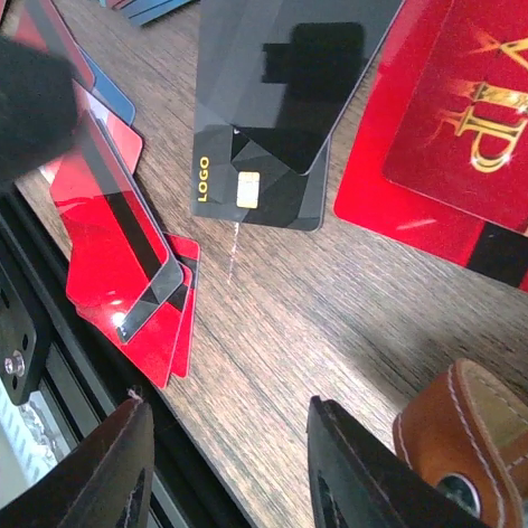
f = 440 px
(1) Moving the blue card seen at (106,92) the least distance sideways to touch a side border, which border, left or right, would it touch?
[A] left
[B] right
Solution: [A]
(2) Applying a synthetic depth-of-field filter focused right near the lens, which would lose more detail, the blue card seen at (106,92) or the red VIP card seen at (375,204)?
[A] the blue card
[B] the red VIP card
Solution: [A]
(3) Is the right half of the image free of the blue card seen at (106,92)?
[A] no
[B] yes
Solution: [B]
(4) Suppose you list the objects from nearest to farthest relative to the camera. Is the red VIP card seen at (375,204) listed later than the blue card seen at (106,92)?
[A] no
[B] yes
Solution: [A]
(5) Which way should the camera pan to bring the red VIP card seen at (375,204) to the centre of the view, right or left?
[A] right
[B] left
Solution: [A]
